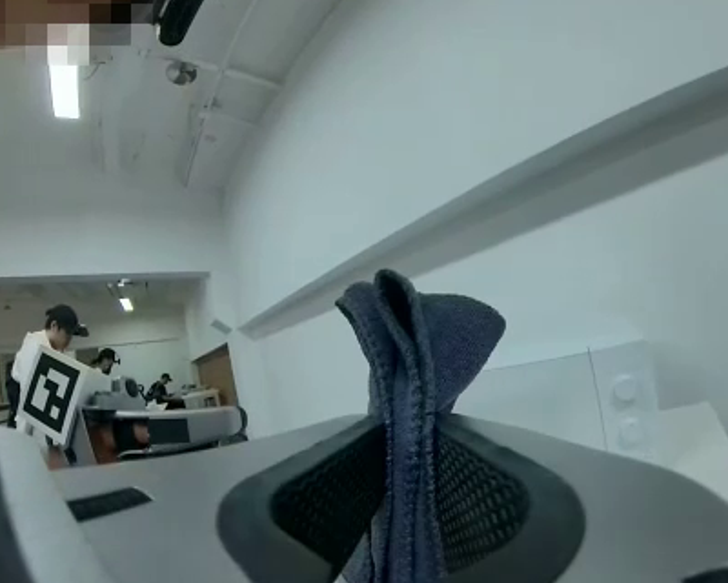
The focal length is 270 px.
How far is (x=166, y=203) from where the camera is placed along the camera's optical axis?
2682 millimetres

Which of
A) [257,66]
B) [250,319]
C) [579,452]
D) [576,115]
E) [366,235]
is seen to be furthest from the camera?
[250,319]

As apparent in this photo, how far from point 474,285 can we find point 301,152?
1.285m

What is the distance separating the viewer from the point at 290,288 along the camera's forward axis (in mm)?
1701

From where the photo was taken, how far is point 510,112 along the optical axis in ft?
2.047

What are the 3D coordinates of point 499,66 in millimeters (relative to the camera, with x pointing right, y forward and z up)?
(390, 622, 693)

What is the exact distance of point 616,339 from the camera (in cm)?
57.0

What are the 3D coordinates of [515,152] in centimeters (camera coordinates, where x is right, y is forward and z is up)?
(40.9, 62.9, 38.7)

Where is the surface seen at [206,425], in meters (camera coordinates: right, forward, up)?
(-0.127, 0.200, -0.105)

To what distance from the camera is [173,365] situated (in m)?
5.934

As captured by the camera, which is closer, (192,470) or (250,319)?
(192,470)

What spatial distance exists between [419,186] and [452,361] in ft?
2.944

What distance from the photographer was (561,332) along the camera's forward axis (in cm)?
69.7

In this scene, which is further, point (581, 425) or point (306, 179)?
point (306, 179)

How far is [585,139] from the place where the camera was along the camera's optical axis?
52.1 cm

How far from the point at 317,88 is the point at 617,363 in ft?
6.037

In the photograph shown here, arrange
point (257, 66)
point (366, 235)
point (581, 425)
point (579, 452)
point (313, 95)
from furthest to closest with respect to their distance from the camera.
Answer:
point (257, 66), point (313, 95), point (366, 235), point (581, 425), point (579, 452)

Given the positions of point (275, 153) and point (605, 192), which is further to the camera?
point (275, 153)

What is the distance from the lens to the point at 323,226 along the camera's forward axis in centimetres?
138.5

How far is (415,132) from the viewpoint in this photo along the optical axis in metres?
0.895

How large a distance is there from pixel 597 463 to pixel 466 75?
1.039m

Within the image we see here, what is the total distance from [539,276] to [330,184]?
3.402ft

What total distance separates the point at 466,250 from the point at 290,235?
1.116m
